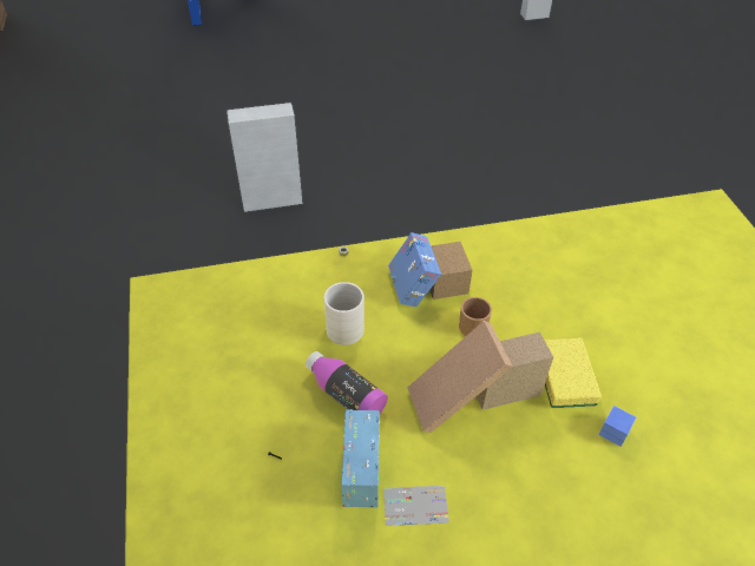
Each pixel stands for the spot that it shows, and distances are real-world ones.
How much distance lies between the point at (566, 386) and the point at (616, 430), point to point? About 0.097 m.
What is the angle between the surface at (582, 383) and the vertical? About 90°.
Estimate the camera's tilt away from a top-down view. About 42°.
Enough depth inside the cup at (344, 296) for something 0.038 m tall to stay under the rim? Yes.
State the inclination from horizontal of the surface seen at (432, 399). About 49°.
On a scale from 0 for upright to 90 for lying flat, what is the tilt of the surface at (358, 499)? About 0°.
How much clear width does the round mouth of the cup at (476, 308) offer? About 0.044 m.
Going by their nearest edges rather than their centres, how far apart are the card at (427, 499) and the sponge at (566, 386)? About 0.215 m.
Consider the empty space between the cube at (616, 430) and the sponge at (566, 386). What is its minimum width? About 0.025 m.
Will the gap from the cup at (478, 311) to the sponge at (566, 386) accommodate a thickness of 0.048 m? Yes.
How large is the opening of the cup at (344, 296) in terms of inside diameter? About 0.057 m.
